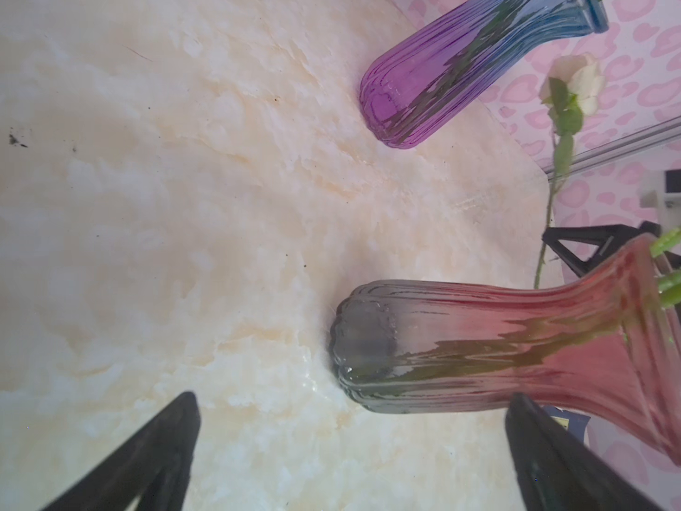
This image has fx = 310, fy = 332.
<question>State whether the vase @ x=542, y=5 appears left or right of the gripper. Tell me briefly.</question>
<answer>The vase @ x=542, y=5 lies to the gripper's right.</answer>
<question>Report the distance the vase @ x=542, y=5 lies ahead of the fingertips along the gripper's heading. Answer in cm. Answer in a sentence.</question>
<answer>The fingertips would come level with the vase @ x=542, y=5 after a forward move of 23.1 centimetres.</answer>
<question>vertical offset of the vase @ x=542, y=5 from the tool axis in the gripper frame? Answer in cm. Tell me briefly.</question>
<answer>Move 12.7 centimetres up.</answer>
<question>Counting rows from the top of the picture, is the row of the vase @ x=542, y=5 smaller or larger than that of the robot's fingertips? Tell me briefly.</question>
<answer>The row number is smaller for the vase @ x=542, y=5.</answer>
